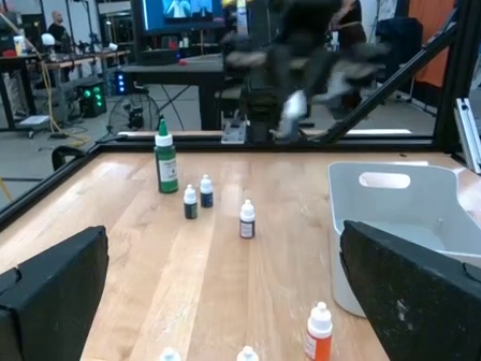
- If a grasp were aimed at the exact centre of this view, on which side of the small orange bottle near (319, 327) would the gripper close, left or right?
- Left
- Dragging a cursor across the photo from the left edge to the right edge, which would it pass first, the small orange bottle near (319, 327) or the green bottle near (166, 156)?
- The green bottle
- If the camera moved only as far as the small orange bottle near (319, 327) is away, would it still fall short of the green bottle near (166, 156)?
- Yes
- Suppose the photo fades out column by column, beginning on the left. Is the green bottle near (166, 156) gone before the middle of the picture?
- Yes
